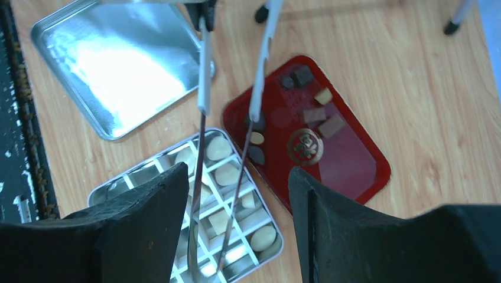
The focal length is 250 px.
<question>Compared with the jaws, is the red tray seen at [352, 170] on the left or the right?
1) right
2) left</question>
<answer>1)</answer>
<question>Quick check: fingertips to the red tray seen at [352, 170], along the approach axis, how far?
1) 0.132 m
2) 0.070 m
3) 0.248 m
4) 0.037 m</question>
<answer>1)</answer>
